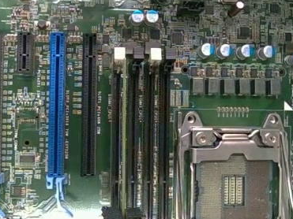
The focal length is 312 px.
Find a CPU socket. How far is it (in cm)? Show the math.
Pixel: (234, 185)
Endpoints: (174, 188), (291, 190)
Size in pixels = sqrt((291 - 174)^2 + (190 - 188)^2) = 117 px
Real size: about 7.8 cm
Distance = focal length * real size / size in pixels = 312 * 7.8 / 117 = 20.8 cm
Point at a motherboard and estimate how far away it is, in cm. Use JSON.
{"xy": [29, 138], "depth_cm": 20.0}
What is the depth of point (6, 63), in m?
0.200
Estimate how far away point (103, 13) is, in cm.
20.4
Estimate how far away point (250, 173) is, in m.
0.202
